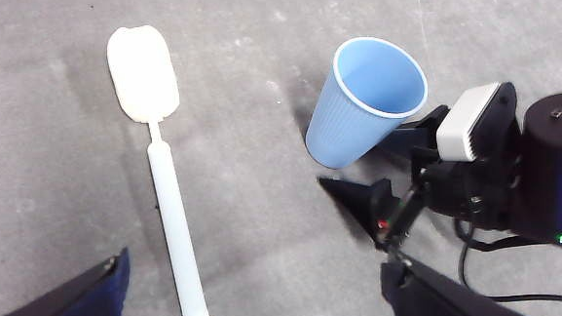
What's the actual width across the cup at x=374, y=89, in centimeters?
Around 7.3 centimeters across.

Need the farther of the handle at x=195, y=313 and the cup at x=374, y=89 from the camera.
That would be the cup.

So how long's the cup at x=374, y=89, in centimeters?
Around 11.8 centimeters long.

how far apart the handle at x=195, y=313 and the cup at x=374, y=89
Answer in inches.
Around 10.1 inches, point to point.

